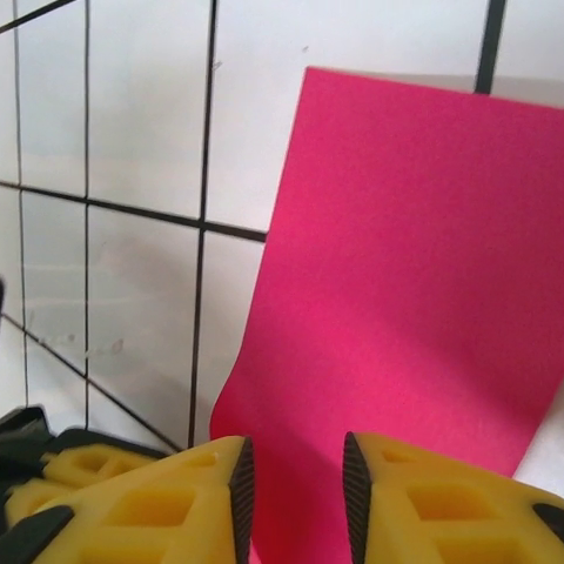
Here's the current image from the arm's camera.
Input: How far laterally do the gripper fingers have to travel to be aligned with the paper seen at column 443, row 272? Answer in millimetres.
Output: right 35
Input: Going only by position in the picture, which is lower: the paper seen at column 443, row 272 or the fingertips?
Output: the fingertips
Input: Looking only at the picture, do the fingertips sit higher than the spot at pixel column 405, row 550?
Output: yes
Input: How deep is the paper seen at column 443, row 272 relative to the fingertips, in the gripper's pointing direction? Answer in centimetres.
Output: 3.6
